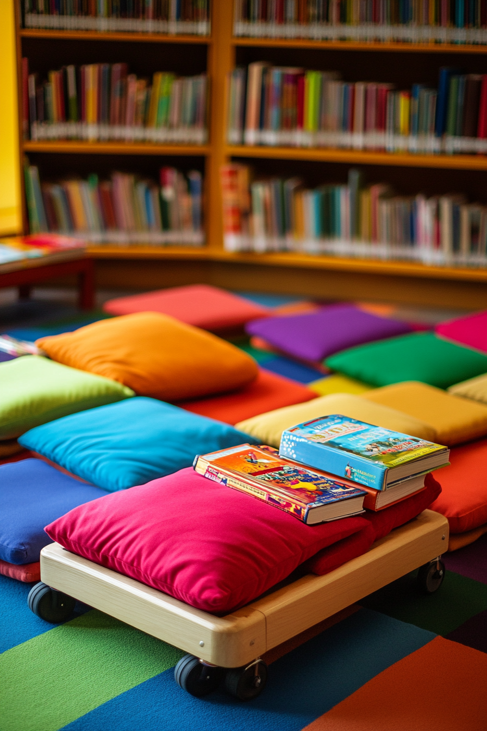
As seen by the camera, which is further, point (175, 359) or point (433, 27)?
point (433, 27)

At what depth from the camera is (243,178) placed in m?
4.45

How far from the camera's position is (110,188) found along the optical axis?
4.45m

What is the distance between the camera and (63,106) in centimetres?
438

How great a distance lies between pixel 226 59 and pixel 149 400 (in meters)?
2.66

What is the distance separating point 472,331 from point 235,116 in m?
1.85

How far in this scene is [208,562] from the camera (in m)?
1.44

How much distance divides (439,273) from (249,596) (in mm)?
3157

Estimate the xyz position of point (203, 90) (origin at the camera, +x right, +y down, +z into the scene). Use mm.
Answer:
(-214, -1475, 4383)

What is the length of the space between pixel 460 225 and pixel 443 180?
1.66ft

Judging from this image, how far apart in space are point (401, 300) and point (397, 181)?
2.32 ft

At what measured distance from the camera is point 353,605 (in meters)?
1.79

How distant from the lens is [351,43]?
4207 millimetres

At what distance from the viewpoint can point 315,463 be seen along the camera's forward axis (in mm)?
1780

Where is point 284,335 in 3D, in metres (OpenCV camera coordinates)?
(0.17, -0.12, 3.42)

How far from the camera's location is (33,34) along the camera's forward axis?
13.9ft

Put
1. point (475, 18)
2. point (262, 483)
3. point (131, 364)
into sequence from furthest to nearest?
point (475, 18)
point (131, 364)
point (262, 483)

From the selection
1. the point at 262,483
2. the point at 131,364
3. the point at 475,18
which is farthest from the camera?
the point at 475,18

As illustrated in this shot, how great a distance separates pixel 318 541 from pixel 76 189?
3.29 m

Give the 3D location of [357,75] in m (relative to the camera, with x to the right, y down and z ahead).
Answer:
(0.65, -1.63, 4.61)

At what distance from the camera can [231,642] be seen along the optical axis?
1.38 m

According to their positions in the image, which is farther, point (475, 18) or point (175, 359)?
point (475, 18)

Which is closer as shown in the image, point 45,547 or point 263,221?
point 45,547
